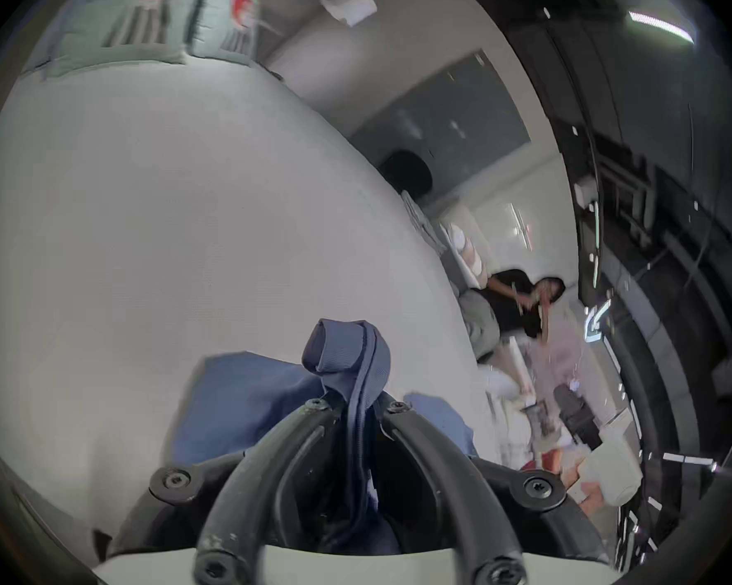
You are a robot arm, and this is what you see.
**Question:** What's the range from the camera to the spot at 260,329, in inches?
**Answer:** 9in

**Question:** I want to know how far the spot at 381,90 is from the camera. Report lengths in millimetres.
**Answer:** 1973mm

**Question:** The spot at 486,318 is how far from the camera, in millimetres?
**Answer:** 1234mm

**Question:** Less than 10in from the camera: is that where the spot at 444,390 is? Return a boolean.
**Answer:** false

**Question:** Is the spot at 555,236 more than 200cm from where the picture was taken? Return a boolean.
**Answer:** true

